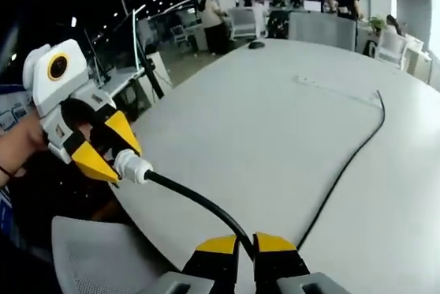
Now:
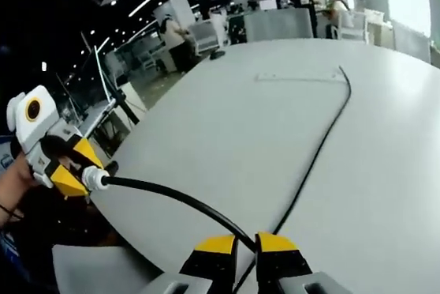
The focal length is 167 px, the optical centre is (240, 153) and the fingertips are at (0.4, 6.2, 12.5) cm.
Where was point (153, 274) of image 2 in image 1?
[156, 259]
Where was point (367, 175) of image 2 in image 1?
[381, 207]
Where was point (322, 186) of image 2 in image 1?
[341, 210]
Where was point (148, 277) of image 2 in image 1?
[151, 262]
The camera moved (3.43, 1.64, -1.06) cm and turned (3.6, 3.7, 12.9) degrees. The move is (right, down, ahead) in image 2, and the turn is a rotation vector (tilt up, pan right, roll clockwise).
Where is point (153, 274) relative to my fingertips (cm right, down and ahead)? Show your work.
Match in image 1: (156, 259)
Lens distortion: too large to triangulate
Depth ~ 22.3 cm
Right of the camera ~ -16.5 cm
Down from the camera ~ 22.9 cm
From the fingertips = (right, down, depth) - fingertips = (-16.5, 22.9, 22.3) - (0.4, 6.2, 12.5) = (-16.9, 16.7, 9.8) cm
If I closed now, would that point be between the fingertips? no
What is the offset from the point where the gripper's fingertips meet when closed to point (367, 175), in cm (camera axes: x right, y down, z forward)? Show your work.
Match in image 1: (381, 207)
Lens distortion: too large to triangulate
Depth ~ 22.4 cm
Right of the camera ~ 21.8 cm
Down from the camera ~ 3.6 cm
From the fingertips = (right, down, depth) - fingertips = (21.8, 3.6, 22.4) - (0.4, 6.2, 12.5) = (21.4, -2.6, 9.9) cm
If I closed now, would that point be between the fingertips? no
